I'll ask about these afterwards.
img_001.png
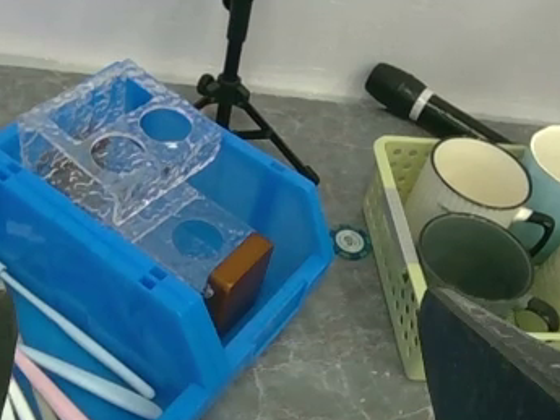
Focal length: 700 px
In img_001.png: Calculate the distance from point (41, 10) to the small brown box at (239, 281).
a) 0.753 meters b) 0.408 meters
b) 0.408 meters
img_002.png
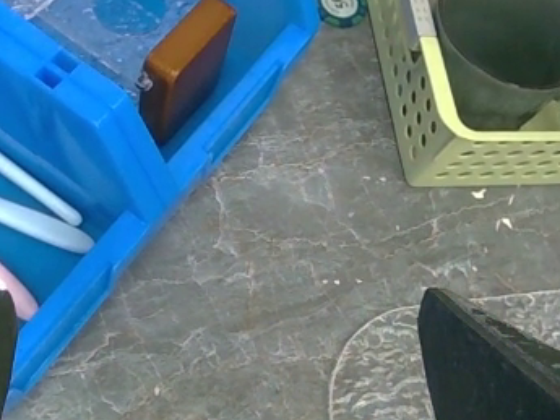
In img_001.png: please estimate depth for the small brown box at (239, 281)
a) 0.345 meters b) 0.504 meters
b) 0.504 meters
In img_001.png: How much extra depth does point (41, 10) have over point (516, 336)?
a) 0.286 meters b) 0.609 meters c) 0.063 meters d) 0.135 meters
b) 0.609 meters
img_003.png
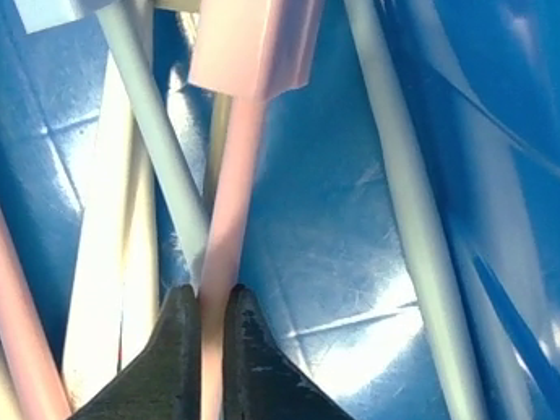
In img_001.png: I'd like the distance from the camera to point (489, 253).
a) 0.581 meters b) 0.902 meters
a) 0.581 meters
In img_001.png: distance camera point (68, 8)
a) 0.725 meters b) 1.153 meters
a) 0.725 meters
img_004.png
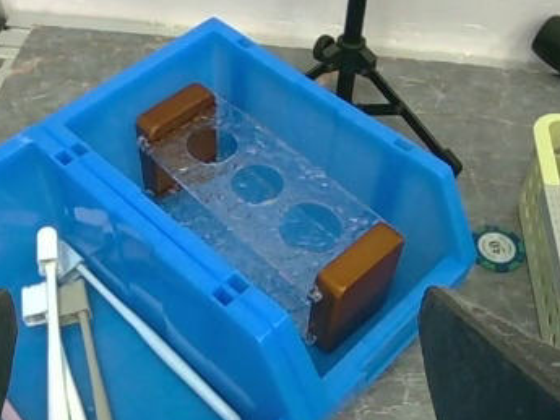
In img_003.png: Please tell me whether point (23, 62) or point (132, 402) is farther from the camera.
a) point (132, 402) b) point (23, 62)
b) point (23, 62)
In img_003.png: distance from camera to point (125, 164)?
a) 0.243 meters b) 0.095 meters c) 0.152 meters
c) 0.152 meters
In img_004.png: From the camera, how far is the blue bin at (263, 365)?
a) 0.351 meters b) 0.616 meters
a) 0.351 meters
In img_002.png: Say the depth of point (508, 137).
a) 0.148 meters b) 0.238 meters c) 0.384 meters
c) 0.384 meters
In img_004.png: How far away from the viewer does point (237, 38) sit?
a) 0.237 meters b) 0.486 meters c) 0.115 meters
b) 0.486 meters
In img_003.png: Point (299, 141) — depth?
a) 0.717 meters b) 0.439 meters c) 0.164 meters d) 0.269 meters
c) 0.164 meters
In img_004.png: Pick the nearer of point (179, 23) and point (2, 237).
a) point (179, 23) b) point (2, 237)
b) point (2, 237)
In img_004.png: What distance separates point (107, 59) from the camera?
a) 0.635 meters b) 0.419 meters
a) 0.635 meters
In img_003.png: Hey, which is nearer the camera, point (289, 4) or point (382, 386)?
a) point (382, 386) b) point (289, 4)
b) point (289, 4)
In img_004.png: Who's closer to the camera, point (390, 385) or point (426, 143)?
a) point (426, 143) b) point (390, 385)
b) point (390, 385)
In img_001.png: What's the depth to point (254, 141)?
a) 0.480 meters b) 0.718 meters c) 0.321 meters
b) 0.718 meters
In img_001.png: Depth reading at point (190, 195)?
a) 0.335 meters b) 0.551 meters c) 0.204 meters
b) 0.551 meters
